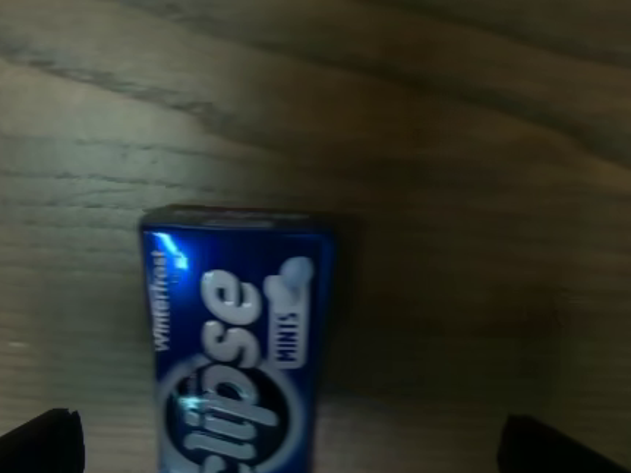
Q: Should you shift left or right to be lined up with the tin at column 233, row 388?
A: Left
